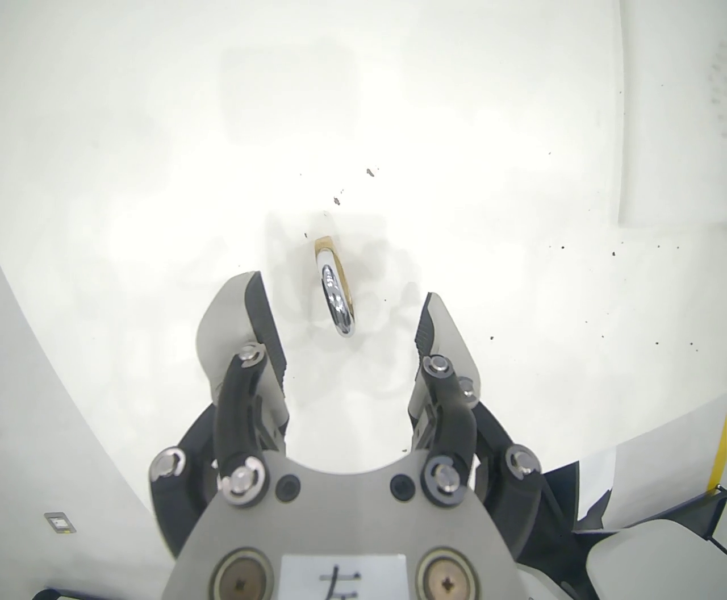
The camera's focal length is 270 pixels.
Input: Which of the spot at (239, 24) or the spot at (137, 393) is the shorter distance from the camera?
Output: the spot at (239, 24)
Input: Are the camera and the spot at (512, 208) separated by more than 7 cm? Write 1 for yes and 0 for no.
Output: 1
Input: How far from the camera would you say the spot at (356, 355) is? Round it.
Output: 18 cm
Input: How far is the spot at (186, 370) from me, looking through this camera? Round it.
Output: 17 cm
Input: In this picture, how far from the camera is the spot at (480, 192)? Round it.
Output: 15 cm
